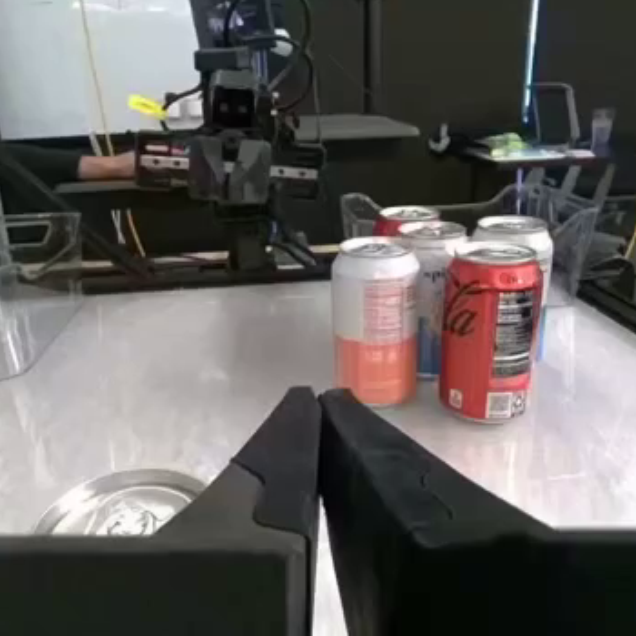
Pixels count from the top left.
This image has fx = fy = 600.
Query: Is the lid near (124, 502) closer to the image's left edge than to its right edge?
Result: yes
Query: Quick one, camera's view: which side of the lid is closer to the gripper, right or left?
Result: right
